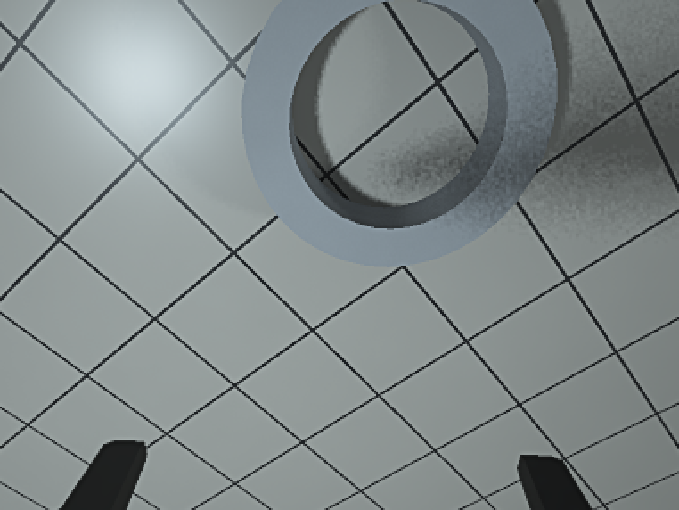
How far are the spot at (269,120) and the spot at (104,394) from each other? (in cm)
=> 18
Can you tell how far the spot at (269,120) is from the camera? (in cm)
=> 19
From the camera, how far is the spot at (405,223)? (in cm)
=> 21
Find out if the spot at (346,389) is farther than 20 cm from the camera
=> Yes
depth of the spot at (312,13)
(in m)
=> 0.17
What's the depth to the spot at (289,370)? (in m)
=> 0.26
